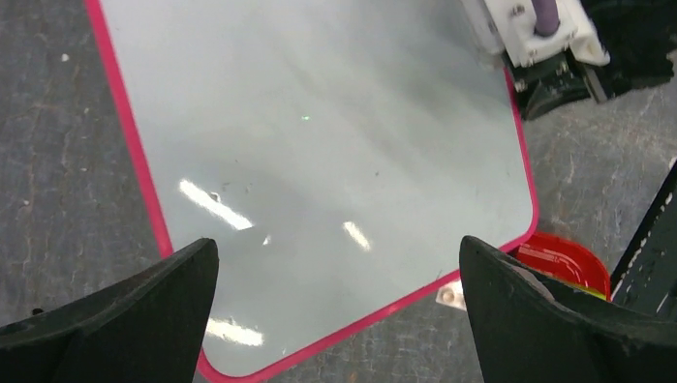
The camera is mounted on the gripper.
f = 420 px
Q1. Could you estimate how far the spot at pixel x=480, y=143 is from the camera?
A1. 30.2 centimetres

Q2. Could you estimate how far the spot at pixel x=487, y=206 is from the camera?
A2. 30.5 centimetres

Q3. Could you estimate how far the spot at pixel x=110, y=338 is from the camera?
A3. 8.0 centimetres

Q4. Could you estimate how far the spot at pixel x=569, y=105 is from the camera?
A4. 34.6 centimetres

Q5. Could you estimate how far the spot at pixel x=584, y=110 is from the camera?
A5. 34.6 centimetres

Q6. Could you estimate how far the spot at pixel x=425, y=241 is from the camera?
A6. 27.2 centimetres

